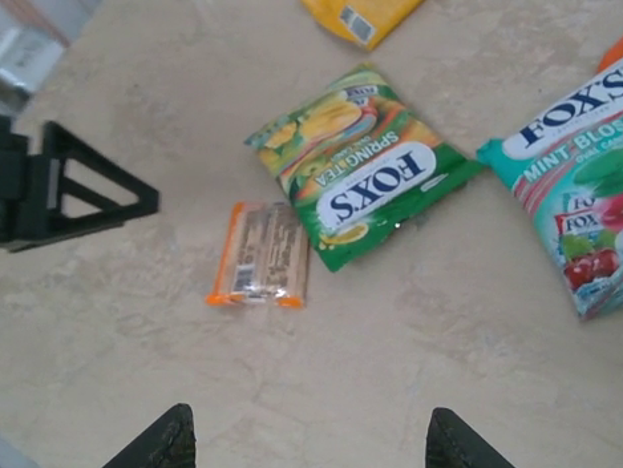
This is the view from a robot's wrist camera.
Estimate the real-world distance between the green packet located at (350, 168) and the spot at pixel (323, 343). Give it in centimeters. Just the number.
13.4
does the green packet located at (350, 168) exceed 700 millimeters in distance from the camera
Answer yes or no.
no
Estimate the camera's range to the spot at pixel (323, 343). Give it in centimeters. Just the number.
38.2
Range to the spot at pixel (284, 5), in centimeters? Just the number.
57.7
